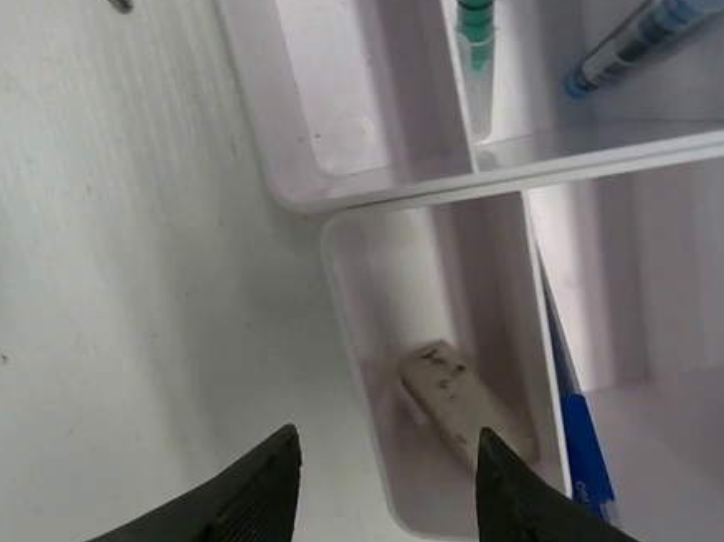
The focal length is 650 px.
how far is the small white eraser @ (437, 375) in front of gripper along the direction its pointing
about 5.8 centimetres
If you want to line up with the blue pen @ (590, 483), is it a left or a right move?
right
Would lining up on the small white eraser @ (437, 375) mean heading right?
yes
